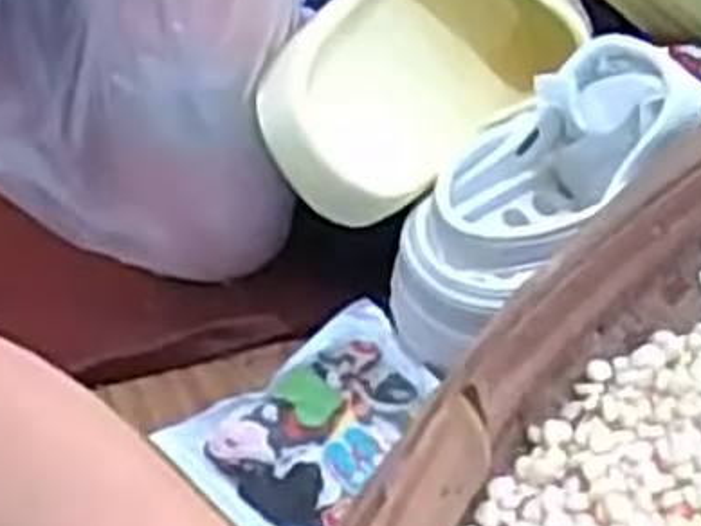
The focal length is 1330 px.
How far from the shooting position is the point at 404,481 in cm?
43.2

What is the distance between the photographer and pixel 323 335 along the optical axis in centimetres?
58.5

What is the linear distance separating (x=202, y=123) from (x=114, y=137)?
0.036 meters

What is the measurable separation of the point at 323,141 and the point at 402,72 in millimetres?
75

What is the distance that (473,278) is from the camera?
54.0 centimetres

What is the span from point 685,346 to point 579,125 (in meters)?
0.115

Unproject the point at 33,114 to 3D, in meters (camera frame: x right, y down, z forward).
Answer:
(-0.128, -0.060, 0.564)

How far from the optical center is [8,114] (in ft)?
1.840

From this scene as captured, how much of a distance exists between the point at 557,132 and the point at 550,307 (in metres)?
0.151

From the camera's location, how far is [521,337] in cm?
47.5

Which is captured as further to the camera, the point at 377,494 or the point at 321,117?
the point at 321,117

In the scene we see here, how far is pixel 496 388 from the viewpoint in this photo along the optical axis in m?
0.468

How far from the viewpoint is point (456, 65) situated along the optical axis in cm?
63.1

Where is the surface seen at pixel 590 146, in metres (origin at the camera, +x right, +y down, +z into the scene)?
(0.108, -0.053, 0.596)

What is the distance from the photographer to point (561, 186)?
0.625 m

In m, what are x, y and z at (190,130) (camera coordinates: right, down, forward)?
(-0.063, -0.052, 0.545)

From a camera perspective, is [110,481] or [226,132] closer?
[110,481]

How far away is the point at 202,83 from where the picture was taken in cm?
52.4

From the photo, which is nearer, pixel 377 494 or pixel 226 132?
pixel 377 494

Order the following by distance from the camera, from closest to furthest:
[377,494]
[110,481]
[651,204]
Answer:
[110,481]
[377,494]
[651,204]

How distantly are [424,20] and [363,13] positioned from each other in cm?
5.6

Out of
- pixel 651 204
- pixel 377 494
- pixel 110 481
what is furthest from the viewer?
pixel 651 204

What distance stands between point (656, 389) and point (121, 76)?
238 mm
